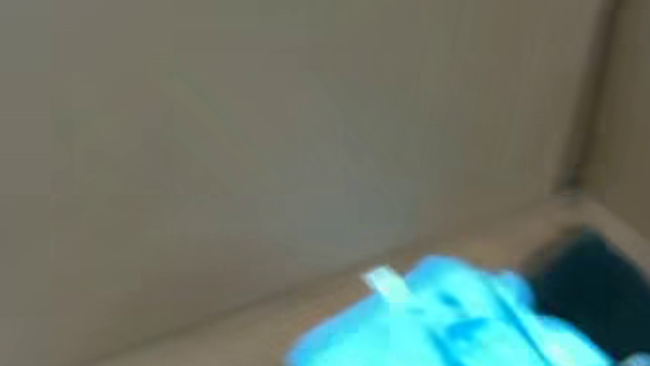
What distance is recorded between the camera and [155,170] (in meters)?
0.45

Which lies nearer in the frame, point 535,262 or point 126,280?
point 126,280

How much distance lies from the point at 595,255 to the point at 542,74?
176mm

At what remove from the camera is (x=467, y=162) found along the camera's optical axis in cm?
60.5

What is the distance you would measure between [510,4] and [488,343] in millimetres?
279

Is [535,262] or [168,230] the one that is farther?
[535,262]

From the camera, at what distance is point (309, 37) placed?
453 mm

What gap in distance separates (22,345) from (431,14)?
1.354 feet

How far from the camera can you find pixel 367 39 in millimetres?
478

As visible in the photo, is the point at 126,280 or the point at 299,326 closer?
the point at 126,280

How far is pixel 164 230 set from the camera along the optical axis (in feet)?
1.59

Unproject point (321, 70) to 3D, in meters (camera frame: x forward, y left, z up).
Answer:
(0.474, 0.004, 0.086)

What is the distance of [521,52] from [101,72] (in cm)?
36.2

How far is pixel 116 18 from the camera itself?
38.0cm

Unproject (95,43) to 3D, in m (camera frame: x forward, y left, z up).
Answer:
(0.382, 0.144, 0.088)

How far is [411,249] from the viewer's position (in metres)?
0.64

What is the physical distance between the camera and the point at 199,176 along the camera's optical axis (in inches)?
18.63
